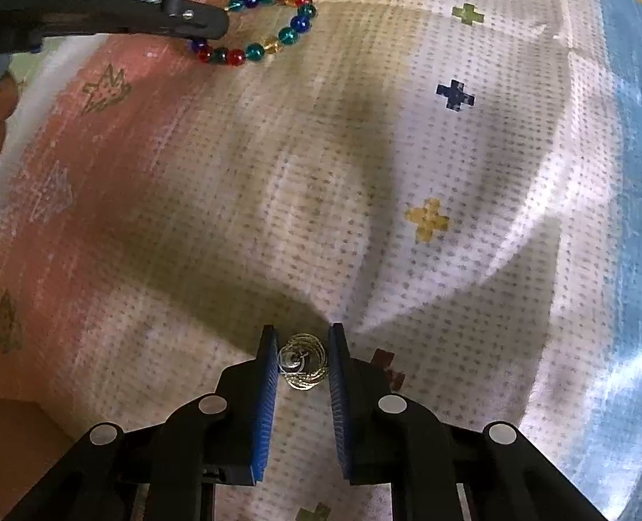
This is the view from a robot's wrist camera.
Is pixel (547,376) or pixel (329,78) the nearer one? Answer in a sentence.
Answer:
It looks like pixel (547,376) is nearer.
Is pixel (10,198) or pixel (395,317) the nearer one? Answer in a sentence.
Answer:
It looks like pixel (395,317) is nearer.
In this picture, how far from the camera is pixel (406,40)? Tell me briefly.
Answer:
Estimated at 139 millimeters.
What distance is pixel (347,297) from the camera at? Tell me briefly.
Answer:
Estimated at 121 millimeters.
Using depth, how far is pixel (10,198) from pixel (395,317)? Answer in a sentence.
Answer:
The distance is about 233 millimeters.
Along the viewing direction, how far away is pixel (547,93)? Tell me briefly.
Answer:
Approximately 122 millimeters.
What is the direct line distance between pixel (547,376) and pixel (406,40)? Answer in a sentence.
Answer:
It comes to 151 millimeters.
